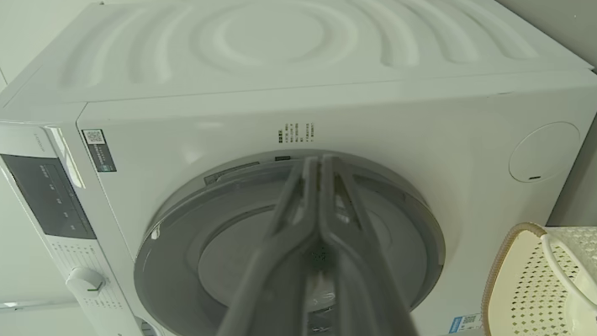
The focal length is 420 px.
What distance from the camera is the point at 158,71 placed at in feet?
1.816

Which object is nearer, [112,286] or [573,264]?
[573,264]

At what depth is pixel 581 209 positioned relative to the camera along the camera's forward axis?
24.84 inches

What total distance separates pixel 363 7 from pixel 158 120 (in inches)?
17.72

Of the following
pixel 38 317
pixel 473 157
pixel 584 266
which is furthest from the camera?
pixel 38 317

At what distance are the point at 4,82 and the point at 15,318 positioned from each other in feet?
3.485

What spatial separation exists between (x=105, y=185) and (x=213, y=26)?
29.5 centimetres

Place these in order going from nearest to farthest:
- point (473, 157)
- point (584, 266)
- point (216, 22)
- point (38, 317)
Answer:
point (584, 266) < point (473, 157) < point (216, 22) < point (38, 317)

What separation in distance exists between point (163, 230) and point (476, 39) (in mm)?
546

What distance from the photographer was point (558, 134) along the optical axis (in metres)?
0.558

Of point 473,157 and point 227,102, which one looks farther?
point 473,157

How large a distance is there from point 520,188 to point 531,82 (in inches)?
6.87

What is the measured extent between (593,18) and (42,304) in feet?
6.611

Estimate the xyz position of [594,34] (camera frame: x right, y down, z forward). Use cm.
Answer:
(43.1, -19.2, 55.5)

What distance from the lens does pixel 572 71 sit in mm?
546

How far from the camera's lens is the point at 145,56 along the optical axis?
0.588 m

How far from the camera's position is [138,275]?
1.975 feet

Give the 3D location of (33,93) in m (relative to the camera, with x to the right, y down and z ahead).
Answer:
(-0.330, -0.094, 0.525)

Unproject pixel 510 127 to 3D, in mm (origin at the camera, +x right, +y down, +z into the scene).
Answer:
(287, -54, 542)

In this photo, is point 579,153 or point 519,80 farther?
point 579,153

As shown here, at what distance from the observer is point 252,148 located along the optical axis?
53.0 centimetres

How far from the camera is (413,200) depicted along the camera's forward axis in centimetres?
56.2

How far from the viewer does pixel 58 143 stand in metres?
0.509
